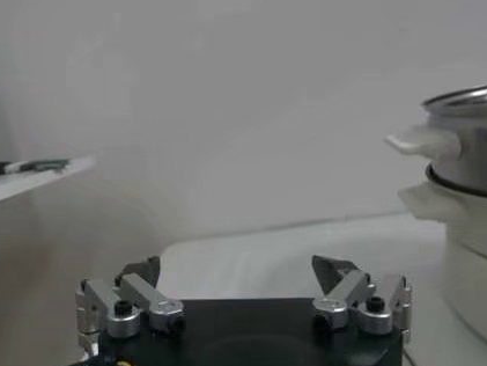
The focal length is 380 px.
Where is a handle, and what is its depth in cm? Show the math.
Pixel: (430, 143)
Opposite edges: (390, 135), (461, 148)
Size in pixels = sqrt((461 - 390)^2 + (148 - 135)^2) = 72 px
Real size: about 6.7 cm
Distance = focal length * real size / size in pixels = 380 * 6.7 / 72 = 35.4 cm
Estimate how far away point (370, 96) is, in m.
0.683
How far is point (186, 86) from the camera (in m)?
0.739
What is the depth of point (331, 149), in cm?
71.4
